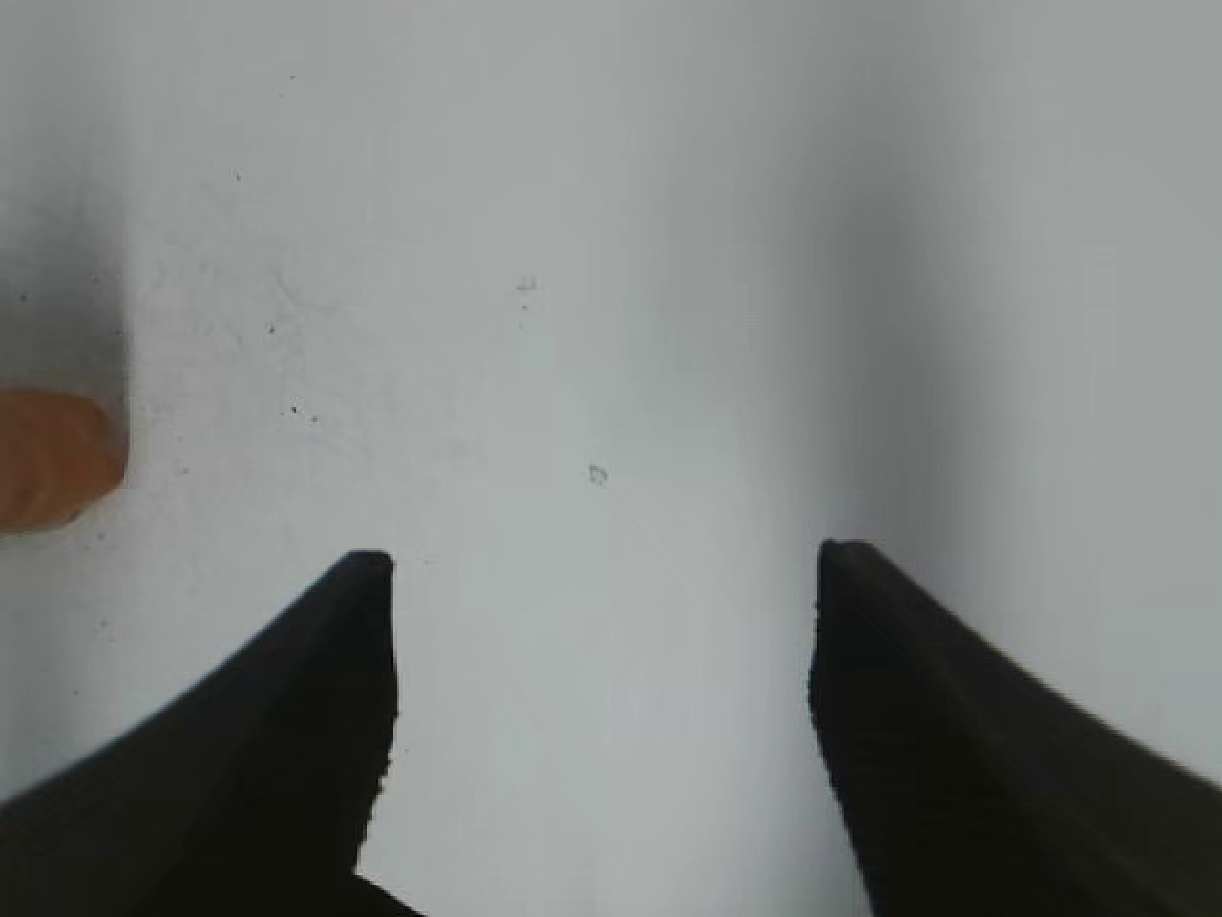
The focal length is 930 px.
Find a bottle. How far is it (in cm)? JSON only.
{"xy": [62, 449], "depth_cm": 36.8}
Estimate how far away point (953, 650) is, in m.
0.091
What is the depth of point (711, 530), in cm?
37.2
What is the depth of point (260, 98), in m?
0.396
